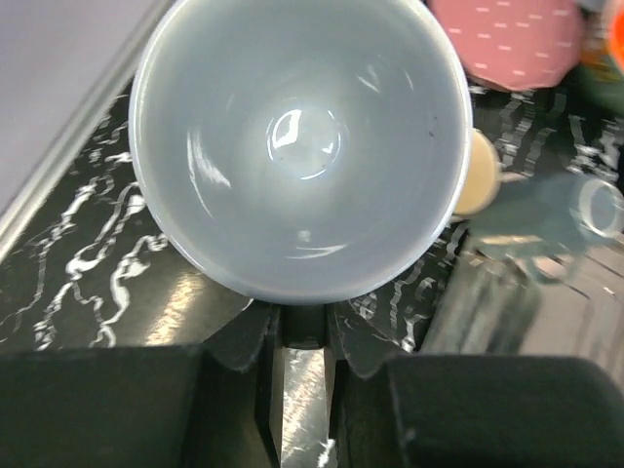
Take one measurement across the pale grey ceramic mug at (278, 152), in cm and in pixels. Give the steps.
True size ≈ 8.7 cm
Edges: (132, 152), (469, 152)
Size in the image = 469 − 132 = 337 px
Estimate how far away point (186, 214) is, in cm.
10.1
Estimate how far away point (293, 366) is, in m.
0.36
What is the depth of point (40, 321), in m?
0.33
